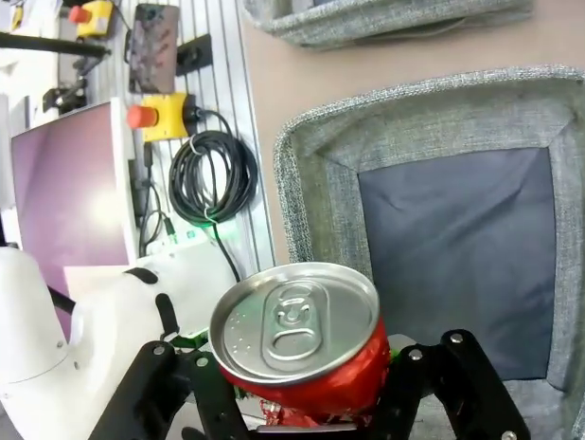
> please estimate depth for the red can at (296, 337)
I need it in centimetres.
9.8 cm
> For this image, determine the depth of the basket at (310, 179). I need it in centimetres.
26.6 cm
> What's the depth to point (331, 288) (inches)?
4.5 in
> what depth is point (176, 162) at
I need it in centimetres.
54.1 cm
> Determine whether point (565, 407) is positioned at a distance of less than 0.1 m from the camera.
nope
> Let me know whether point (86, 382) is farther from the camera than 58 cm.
nope
